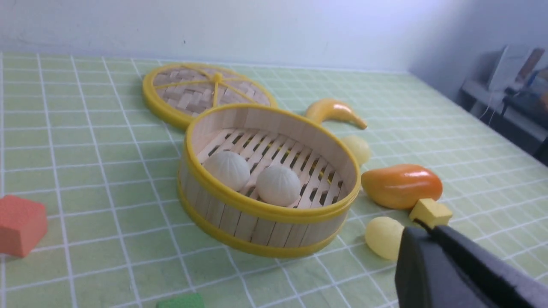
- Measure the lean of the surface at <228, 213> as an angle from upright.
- about 1 degree
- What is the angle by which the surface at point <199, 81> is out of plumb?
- about 83 degrees
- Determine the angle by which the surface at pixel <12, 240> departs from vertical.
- about 2 degrees
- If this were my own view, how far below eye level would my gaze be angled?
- about 32 degrees
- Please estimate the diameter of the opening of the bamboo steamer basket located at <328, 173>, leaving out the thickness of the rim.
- about 0.204 meters
